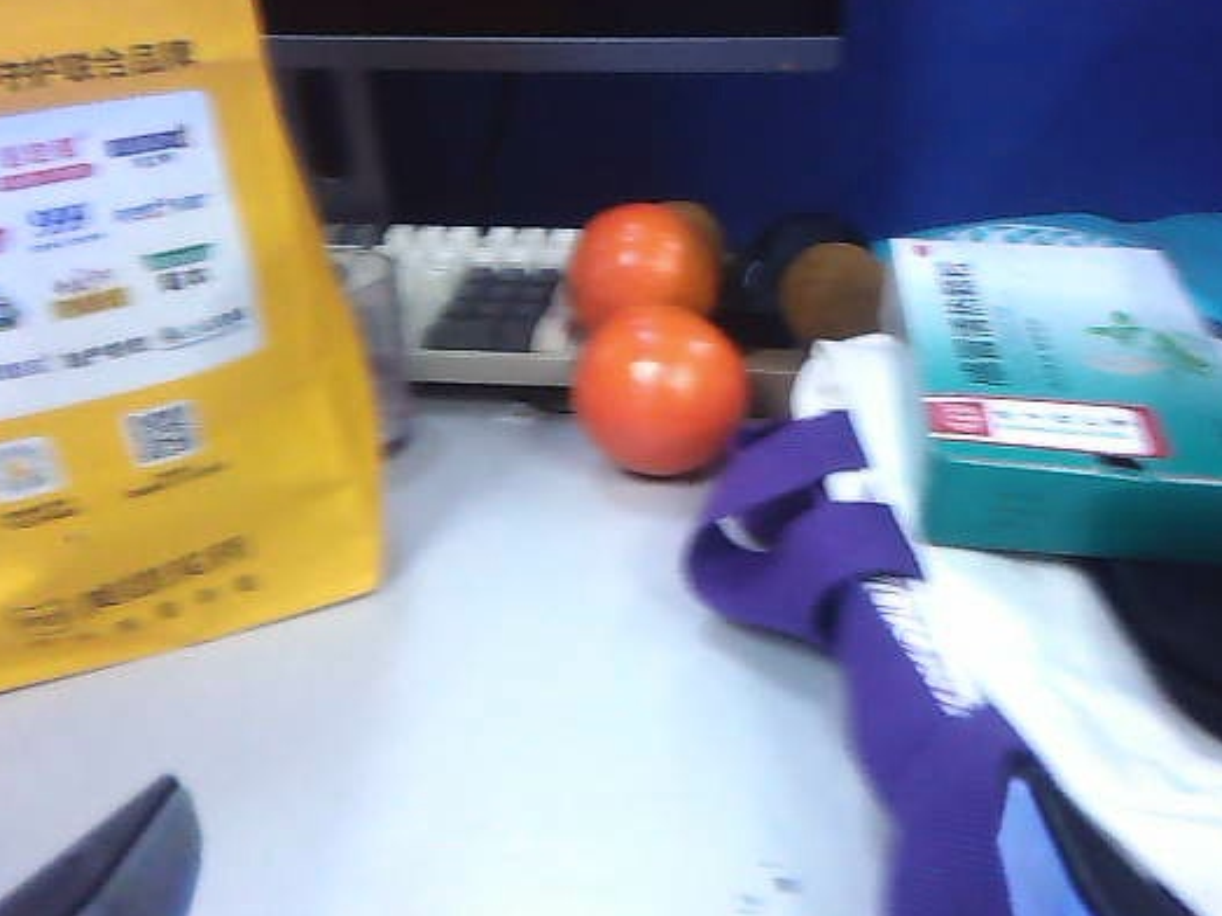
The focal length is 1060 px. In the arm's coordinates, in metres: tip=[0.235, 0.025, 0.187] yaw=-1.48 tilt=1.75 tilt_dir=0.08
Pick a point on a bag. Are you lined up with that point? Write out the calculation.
Bag: at (132, 262)
Going straight down, the gripper lands: below the image
Error right in the image: about -0.166 m
Error up in the image: about 0.229 m
Image right, in the arm's axes = (cos(yaw), sin(yaw)) = (cos(-1.48), sin(-1.48)) = (0.091, -0.996)
Image up, in the arm's axes = (-sin(yaw), cos(yaw)) = (0.996, 0.091)
Move = error right * image right + error up * image up = -0.166 * (0.091, -0.996) + 0.229 * (0.996, 0.091) = (0.213, 0.186) m
Target = tip + move = (0.235, 0.025) + (0.213, 0.186) = (0.448, 0.211) m
Distance to move = sqrt(0.213^2 + 0.186^2) = 0.283 m
Lined up (within 0.02 m)? 0.283 >= 0.02, so no
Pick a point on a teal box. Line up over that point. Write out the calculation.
Teal box: at (1073, 396)
Going straight down, the gripper lands: below the image
Error right in the image: about 0.122 m
Error up in the image: about 0.244 m
Image right, in the arm's axes = (cos(yaw), sin(yaw)) = (cos(-1.48), sin(-1.48)) = (0.091, -0.996)
Image up, in the arm's axes = (-sin(yaw), cos(yaw)) = (0.996, 0.091)
Move = error right * image right + error up * image up = 0.122 * (0.091, -0.996) + 0.244 * (0.996, 0.091) = (0.254, -0.099) m
Target = tip + move = (0.235, 0.025) + (0.254, -0.099) = (0.489, -0.074) m
Distance to move = sqrt(0.254^2 + (-0.099)^2) = 0.273 m
Lined up before moving (within 0.02 m)? 0.273 >= 0.02, so no
